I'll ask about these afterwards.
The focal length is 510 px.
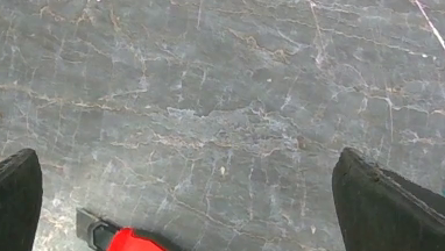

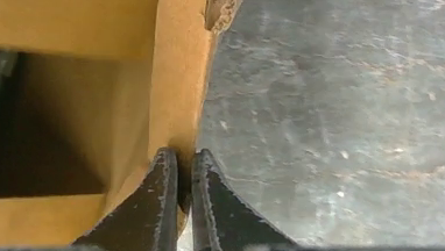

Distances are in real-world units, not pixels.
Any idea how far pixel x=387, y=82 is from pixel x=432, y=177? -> 6.0 centimeters
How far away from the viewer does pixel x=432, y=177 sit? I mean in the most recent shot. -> 29.1 centimeters
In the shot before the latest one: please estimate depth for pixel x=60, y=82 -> 37.2 centimeters
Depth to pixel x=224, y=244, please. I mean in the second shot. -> 8.0 centimeters
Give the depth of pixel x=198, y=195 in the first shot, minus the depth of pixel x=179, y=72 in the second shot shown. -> 21.5 centimeters
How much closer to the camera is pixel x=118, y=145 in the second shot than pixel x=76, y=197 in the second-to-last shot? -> 10.1 centimeters
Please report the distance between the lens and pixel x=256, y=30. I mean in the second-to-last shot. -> 38.0 centimeters
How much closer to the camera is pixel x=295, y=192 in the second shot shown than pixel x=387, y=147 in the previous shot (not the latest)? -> 5.2 centimeters
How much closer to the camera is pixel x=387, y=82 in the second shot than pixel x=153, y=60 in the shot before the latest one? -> 8.9 centimeters
